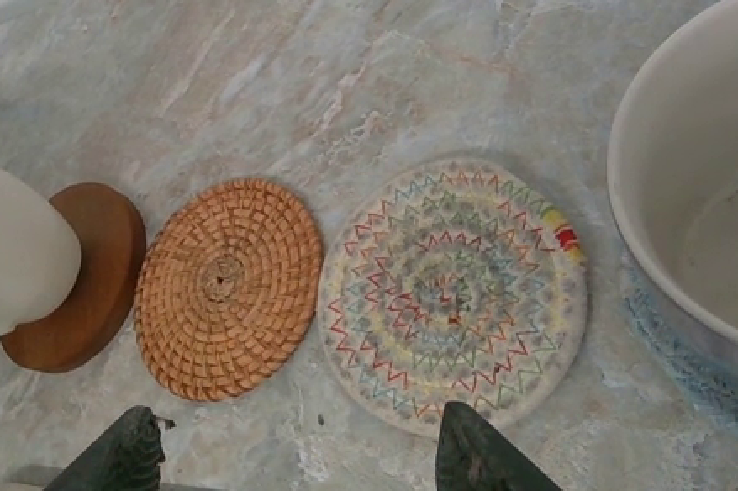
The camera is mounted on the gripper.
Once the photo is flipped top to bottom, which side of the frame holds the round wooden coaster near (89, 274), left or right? Left
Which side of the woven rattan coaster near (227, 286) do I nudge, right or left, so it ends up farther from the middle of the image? Right
